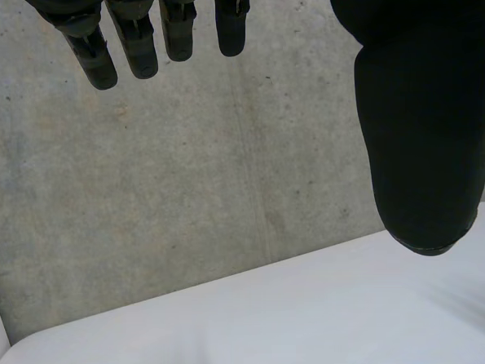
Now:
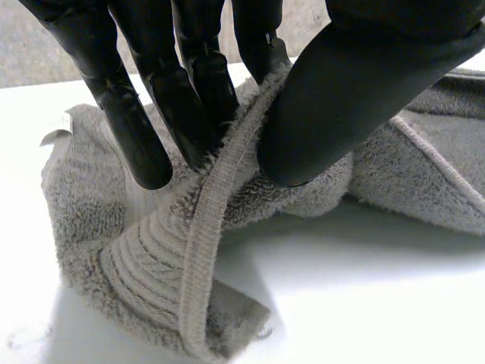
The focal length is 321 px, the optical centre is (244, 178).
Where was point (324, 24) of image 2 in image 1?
[350, 214]
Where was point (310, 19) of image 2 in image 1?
[337, 213]
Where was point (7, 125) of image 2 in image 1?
out of view
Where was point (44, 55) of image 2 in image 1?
[119, 284]
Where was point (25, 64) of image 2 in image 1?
[104, 294]
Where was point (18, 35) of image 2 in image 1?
[101, 273]
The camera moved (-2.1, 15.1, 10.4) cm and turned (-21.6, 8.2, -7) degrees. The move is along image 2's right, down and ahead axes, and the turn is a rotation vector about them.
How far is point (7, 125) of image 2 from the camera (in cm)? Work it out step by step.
Match in image 1: out of view, so can't triangulate
Estimated depth ≈ 40.3 cm
